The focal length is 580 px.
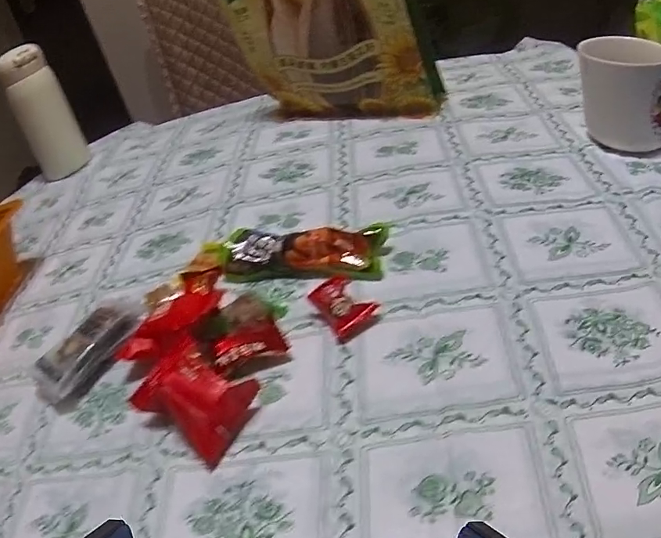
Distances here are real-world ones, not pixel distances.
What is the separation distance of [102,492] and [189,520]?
0.060 metres

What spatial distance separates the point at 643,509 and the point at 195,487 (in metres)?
0.213

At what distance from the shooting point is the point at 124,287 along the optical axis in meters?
0.439

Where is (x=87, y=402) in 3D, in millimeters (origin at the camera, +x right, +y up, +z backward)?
(-155, -80, -343)

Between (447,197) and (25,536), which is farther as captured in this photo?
(447,197)

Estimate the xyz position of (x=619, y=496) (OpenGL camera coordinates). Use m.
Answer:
(0.127, -0.091, -0.216)

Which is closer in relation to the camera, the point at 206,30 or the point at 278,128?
the point at 278,128

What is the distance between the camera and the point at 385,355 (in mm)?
317

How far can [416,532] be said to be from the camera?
22.7cm

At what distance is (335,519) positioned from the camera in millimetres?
241

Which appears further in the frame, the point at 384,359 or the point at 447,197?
the point at 447,197

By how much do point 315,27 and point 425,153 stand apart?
17.1 cm

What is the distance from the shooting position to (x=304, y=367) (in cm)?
32.4

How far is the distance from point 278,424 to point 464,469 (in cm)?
10.0

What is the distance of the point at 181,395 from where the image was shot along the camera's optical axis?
290mm

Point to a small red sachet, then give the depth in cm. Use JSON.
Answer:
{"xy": [343, 308], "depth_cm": 33.5}

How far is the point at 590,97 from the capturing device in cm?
44.2

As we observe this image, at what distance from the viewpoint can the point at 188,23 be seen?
1210mm
